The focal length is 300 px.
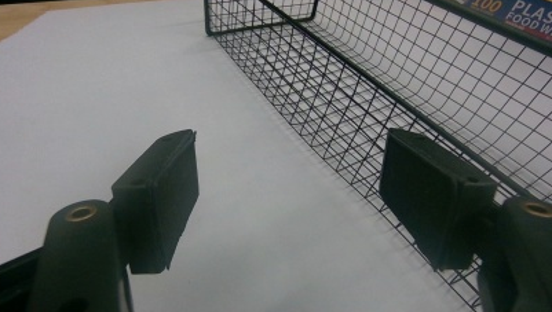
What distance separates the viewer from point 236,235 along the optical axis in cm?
17.3

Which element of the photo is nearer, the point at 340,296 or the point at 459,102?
the point at 340,296

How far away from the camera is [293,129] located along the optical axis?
245mm

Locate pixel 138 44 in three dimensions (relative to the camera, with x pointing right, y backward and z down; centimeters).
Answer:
(-14.3, -30.7, -11.6)

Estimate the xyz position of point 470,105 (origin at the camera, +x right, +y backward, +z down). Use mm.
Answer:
(201, -311, -53)

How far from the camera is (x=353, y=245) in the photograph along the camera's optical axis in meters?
0.18

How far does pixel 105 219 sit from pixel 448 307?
17.5 centimetres

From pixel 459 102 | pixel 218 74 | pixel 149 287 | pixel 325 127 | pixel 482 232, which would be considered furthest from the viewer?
pixel 459 102

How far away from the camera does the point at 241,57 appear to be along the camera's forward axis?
1.034ft

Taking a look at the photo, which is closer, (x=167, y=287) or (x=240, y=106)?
(x=167, y=287)

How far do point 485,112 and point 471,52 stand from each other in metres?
0.14

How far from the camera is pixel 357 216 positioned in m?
0.19

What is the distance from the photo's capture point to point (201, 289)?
0.15 meters

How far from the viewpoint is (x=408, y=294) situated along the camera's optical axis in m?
0.16

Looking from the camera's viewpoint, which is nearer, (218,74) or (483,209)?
(483,209)

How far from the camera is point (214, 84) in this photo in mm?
275

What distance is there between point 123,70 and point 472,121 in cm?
33.5

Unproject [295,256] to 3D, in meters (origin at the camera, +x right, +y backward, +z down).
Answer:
(0.011, -0.169, 0.057)

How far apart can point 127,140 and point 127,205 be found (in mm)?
162

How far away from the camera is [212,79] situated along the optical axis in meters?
0.28

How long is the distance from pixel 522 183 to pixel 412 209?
210 mm

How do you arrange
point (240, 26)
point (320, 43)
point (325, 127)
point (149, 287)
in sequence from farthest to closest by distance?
point (240, 26)
point (325, 127)
point (320, 43)
point (149, 287)

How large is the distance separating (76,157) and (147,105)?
7.0 centimetres
